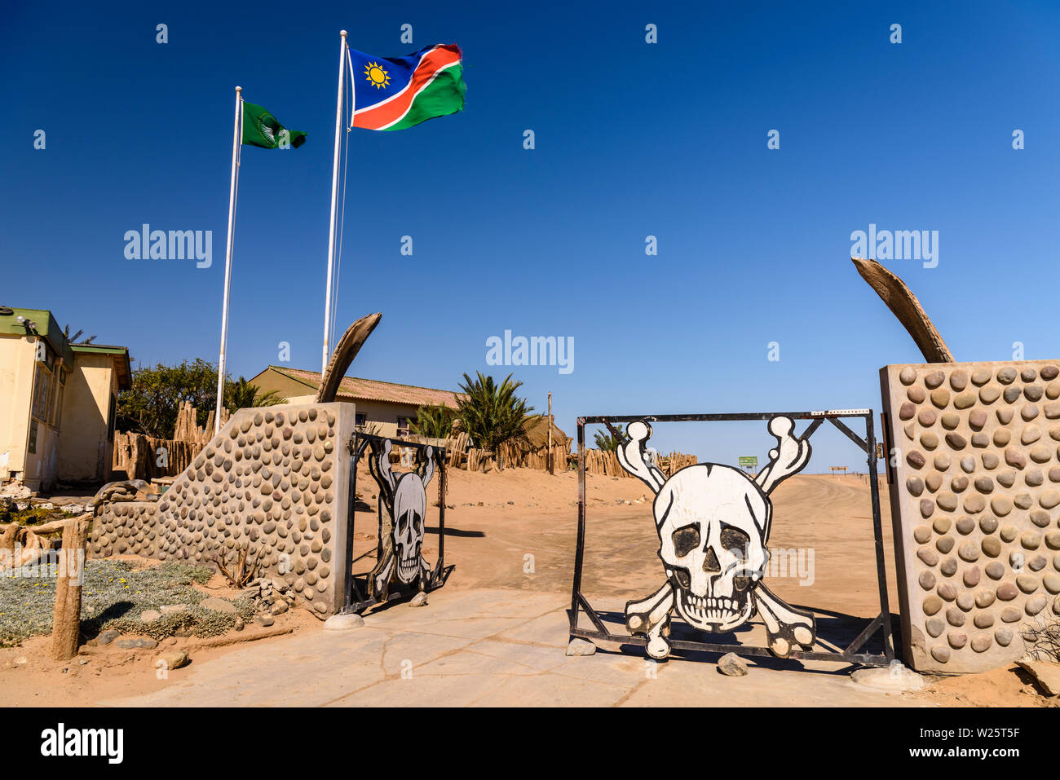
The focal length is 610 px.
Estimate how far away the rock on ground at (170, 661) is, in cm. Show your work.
Endpoints: (155, 664), (190, 659)
Actual size ≈ 30.9 cm
Apparent size = √((190 - 155)² + (664 - 659)²) = 35 px
Distance = focal length · actual size / apparent size = 610 · 30.9 / 35 = 538.5 cm
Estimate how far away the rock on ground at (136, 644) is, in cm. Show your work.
Endpoints: (114, 643), (158, 644)
Actual size ≈ 39.6 cm
Apparent size = √((158 - 114)² + (644 - 643)²) = 44 px
Distance = focal length · actual size / apparent size = 610 · 39.6 / 44 = 549.0 cm
